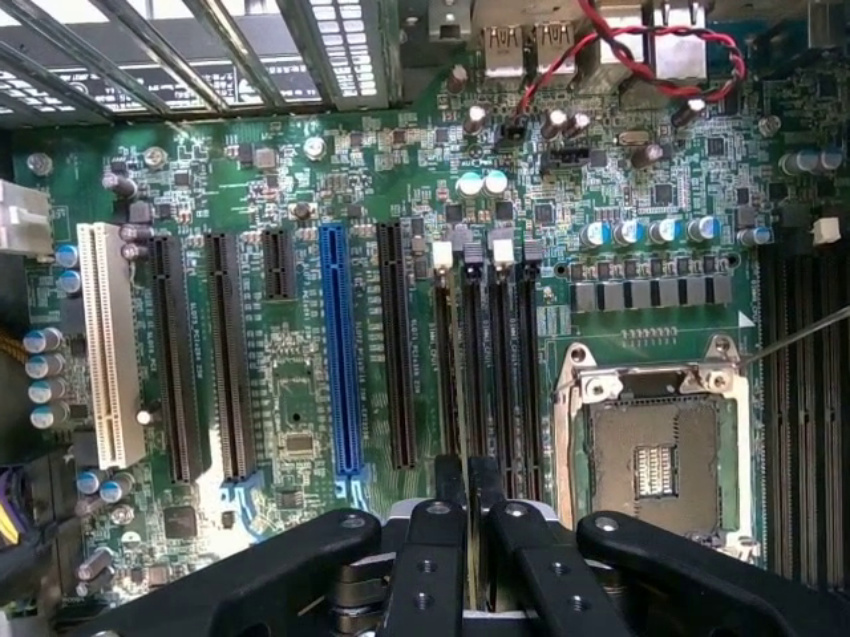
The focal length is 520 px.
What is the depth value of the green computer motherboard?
0.189 m
